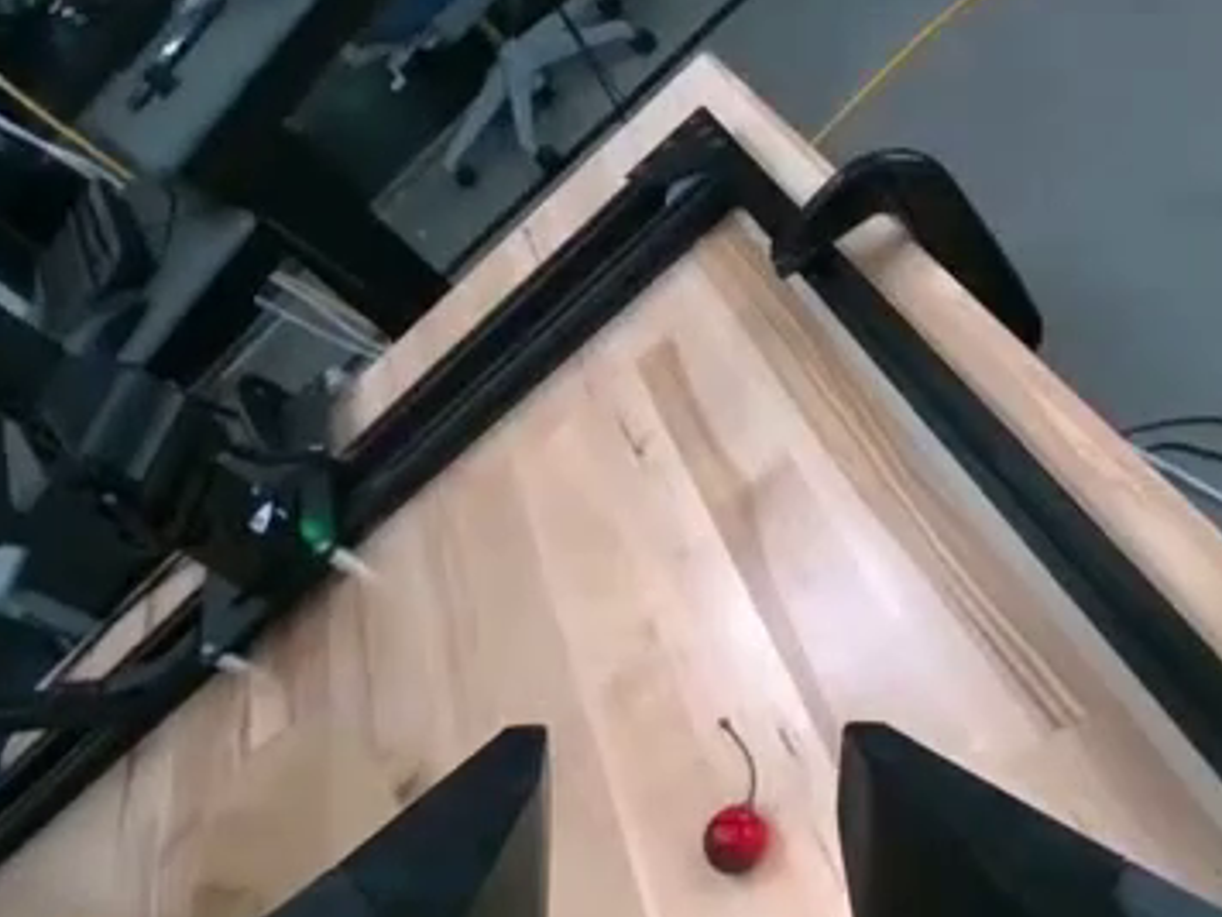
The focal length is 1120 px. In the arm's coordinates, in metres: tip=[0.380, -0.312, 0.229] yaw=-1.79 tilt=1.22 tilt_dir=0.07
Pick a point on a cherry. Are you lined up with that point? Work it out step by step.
Cherry: at (739, 832)
Going straight down, the gripper lands: below the image
Offset right in the image ≈ -0.122 m
Offset up in the image ≈ 0.140 m
Image right, in the arm's axes = (cos(yaw), sin(yaw)) = (cos(-1.79), sin(-1.79)) = (-0.217, -0.976)
Image up, in the arm's axes = (-sin(yaw), cos(yaw)) = (0.976, -0.217)
Move = offset right · image right + offset up · image up = -0.122 · (-0.217, -0.976) + 0.140 · (0.976, -0.217) = (0.163, 0.089) m
Target = tip + move = (0.380, -0.312) + (0.163, 0.089) = (0.543, -0.223) m
Distance to move = √(0.163² + 0.089²) = 0.186 m
Lined up (within 0.02 m)? 0.186 ≥ 0.02, so no
